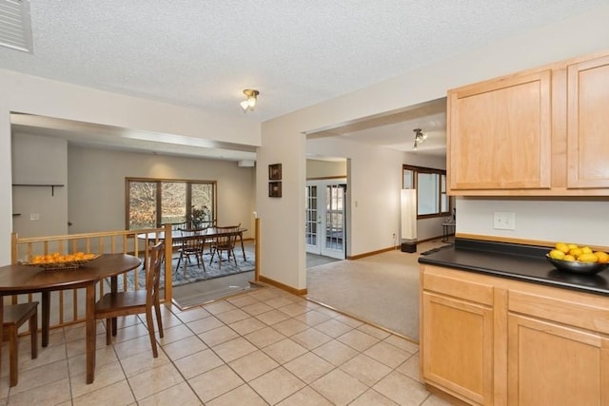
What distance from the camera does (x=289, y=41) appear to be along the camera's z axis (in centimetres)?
211

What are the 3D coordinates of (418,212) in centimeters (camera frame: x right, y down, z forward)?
(308, 26, 757)

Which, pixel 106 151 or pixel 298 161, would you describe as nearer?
pixel 298 161

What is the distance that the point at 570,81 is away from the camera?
1.60m

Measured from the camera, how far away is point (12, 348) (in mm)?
1990

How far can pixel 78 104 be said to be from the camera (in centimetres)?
295

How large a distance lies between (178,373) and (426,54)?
322 centimetres

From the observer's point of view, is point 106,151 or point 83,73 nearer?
point 83,73

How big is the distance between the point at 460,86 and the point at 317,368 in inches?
100

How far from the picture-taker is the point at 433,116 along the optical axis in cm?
402

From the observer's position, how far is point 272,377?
6.96 ft

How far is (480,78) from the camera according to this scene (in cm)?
217

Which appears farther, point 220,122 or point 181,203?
point 181,203

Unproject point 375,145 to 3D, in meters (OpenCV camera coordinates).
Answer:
(1.61, -1.30, 6.36)

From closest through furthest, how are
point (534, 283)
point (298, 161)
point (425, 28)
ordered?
point (534, 283) < point (425, 28) < point (298, 161)

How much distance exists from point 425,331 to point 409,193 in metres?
5.34

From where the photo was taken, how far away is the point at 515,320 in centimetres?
154

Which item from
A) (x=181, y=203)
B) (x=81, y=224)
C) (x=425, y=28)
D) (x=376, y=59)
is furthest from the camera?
(x=181, y=203)

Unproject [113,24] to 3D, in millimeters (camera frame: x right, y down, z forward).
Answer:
(-1302, -1221, 1910)

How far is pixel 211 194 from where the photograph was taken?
8.30 m

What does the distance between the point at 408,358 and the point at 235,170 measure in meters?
7.40

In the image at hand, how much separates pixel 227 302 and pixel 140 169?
506cm

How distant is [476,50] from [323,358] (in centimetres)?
278
